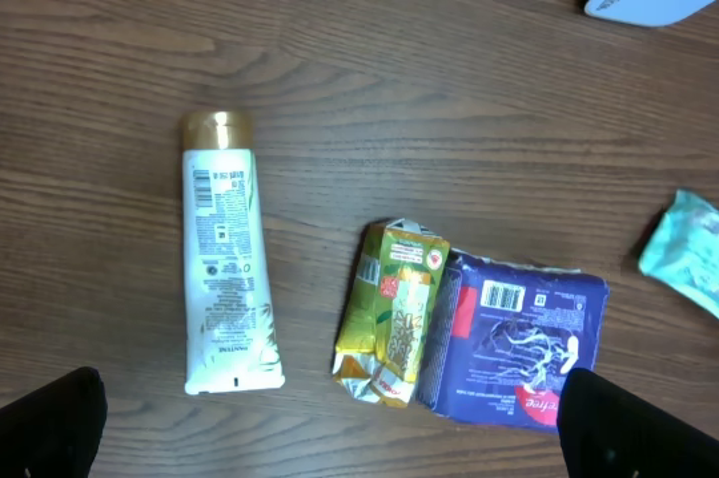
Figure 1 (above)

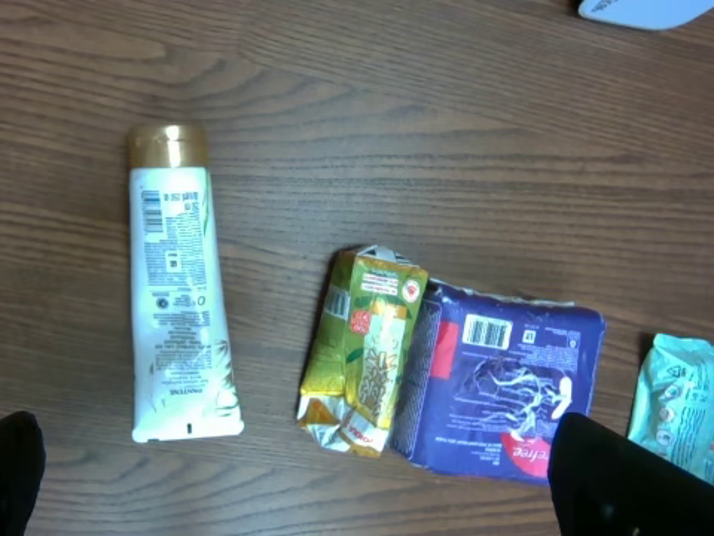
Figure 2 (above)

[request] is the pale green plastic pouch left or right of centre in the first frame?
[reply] Right
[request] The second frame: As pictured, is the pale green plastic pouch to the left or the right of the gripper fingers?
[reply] Right
